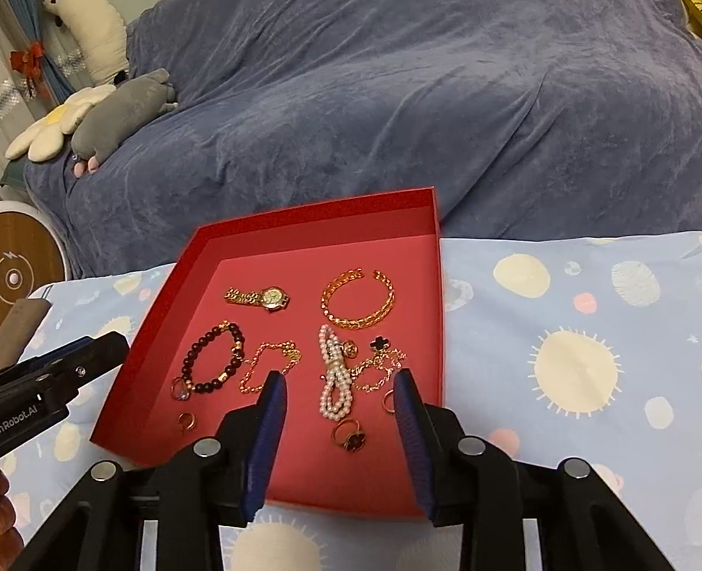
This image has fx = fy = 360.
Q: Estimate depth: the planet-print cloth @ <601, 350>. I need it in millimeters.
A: 203 millimeters
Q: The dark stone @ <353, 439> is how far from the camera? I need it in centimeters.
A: 21.0 centimeters
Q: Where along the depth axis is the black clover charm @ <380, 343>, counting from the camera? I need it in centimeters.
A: 25.0 centimeters
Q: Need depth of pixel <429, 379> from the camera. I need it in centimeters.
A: 22.4 centimeters
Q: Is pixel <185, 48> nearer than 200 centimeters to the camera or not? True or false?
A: true
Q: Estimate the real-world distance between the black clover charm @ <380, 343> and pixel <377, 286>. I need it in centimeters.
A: 5.9 centimeters
